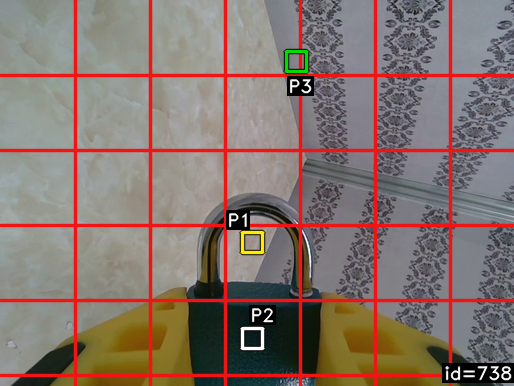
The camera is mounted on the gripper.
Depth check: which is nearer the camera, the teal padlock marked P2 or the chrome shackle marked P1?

The teal padlock

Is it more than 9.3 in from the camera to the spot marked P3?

Yes

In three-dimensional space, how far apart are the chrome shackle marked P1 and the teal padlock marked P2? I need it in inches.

22.8 in

